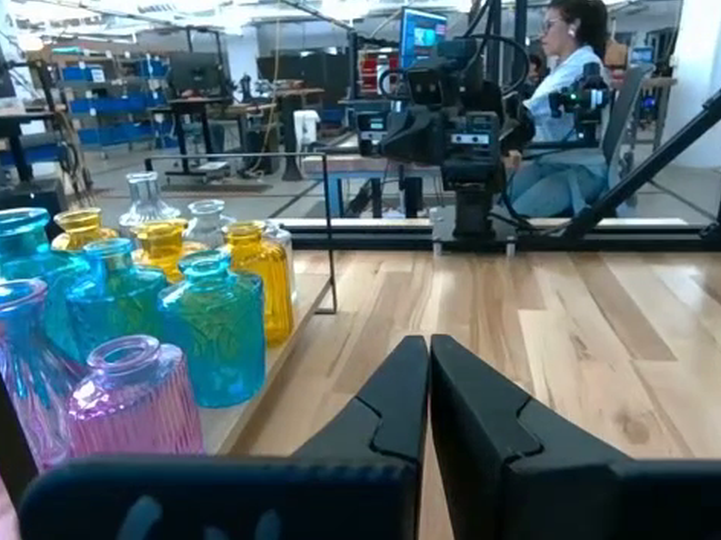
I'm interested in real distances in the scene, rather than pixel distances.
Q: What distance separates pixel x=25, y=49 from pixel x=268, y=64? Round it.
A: About 2.0 m, straight-line.
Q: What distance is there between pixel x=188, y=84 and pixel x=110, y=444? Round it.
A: Approximately 5.2 m.
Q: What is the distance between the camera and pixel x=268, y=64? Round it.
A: Close to 4.8 m.
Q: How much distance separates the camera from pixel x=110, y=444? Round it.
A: Its depth is about 0.2 m.
